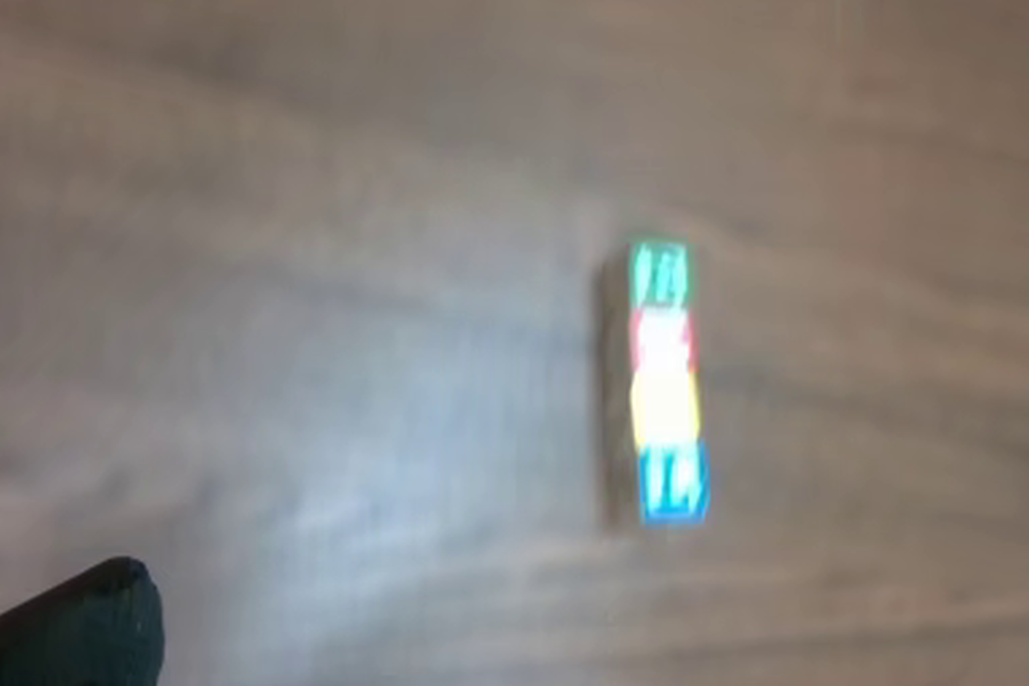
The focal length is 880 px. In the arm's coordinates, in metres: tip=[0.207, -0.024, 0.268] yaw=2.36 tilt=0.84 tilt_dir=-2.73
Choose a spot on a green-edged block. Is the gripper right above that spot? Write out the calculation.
Green-edged block: pixel (660, 257)
Where the gripper would land: (325, 586)
Gap right in the image ~ 0.130 m
Gap up in the image ~ 0.146 m
Image right, in the arm's axes = (cos(yaw), sin(yaw)) = (cos(2.36), sin(2.36)) = (-0.710, 0.704)
Image up, in the arm's axes = (-sin(yaw), cos(yaw)) = (-0.704, -0.710)
Move = gap right * image right + gap up * image up = 0.130 * (-0.710, 0.704) + 0.146 * (-0.704, -0.710) = (-0.195, -0.012) m
New position = tip + move = (0.207, -0.024) + (-0.195, -0.012) = (0.012, -0.036) m
Distance to move = sqrt((-0.195)**2 + (-0.012)**2) = 0.195 m
Lined up (within 0.02 m)? 0.195 >= 0.02, so no
